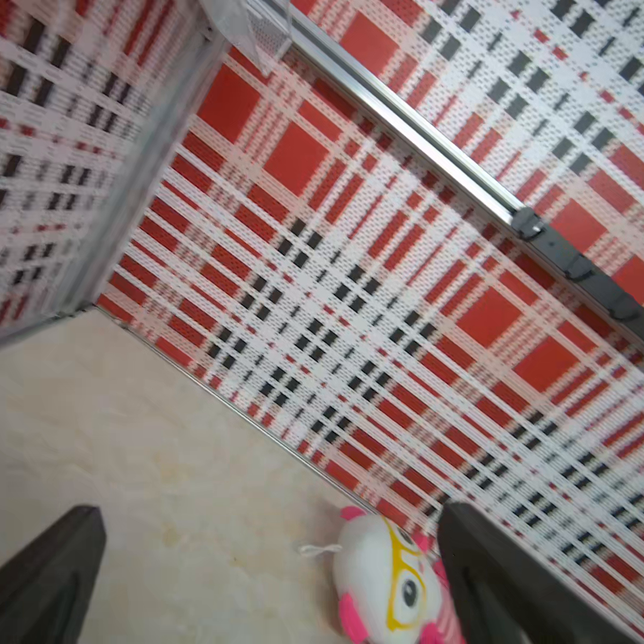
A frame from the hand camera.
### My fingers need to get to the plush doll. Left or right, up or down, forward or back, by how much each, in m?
Right by 0.127 meters, down by 0.309 meters and forward by 0.146 meters

